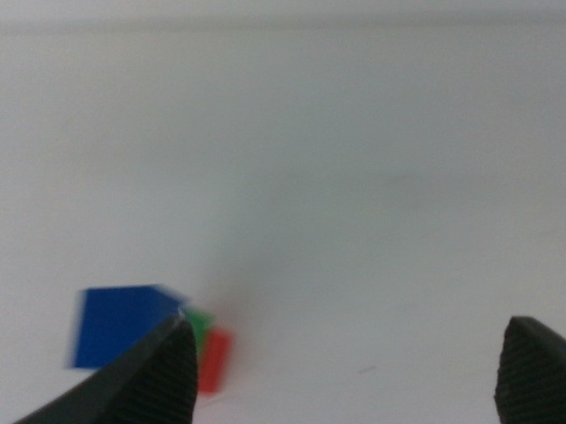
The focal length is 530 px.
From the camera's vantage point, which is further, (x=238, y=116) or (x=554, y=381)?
(x=238, y=116)

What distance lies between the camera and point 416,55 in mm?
541

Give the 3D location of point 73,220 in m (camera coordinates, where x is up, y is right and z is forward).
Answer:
(-0.009, -0.210, 0.550)

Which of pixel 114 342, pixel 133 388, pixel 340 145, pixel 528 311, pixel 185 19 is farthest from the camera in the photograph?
pixel 185 19

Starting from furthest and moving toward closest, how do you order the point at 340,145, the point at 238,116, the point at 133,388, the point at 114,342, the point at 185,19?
1. the point at 185,19
2. the point at 238,116
3. the point at 340,145
4. the point at 114,342
5. the point at 133,388

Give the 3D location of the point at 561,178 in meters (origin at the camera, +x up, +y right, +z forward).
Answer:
(0.030, 0.248, 0.466)

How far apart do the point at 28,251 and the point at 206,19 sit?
0.307m

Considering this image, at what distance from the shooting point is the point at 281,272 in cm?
48.5

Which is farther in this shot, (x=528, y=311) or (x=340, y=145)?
(x=340, y=145)

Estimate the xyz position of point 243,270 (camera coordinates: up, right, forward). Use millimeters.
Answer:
(-54, -36, 494)

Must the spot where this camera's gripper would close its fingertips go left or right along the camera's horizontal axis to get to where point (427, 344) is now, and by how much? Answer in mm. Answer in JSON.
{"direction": "right", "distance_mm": 106}

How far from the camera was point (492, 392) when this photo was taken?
413 mm

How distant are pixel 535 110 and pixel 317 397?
13.03 inches

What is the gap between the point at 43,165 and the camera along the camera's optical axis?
58.2 cm

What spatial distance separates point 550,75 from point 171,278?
1.344 feet

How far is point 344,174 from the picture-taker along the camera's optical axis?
0.510 metres

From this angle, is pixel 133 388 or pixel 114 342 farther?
pixel 114 342

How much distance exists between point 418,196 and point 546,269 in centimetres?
12.5

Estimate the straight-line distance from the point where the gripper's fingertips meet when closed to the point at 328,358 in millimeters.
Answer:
344

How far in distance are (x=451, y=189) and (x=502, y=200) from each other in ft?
0.151

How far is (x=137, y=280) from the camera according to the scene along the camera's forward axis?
511 millimetres

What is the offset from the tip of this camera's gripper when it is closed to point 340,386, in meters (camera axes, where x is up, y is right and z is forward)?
(-0.112, 0.034, 0.320)

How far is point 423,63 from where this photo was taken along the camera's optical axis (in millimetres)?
537

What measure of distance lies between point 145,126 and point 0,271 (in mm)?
203

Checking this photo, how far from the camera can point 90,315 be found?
370mm

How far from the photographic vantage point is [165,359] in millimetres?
99

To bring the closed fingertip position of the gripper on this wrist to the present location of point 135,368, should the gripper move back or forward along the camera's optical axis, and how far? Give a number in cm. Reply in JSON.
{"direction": "back", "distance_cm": 2.6}
